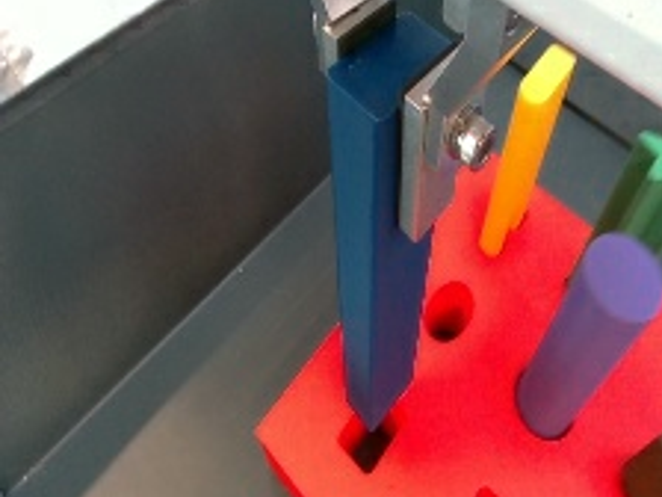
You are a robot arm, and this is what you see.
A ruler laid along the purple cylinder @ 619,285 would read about 102 millimeters.
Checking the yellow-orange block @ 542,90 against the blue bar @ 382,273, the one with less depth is the blue bar.
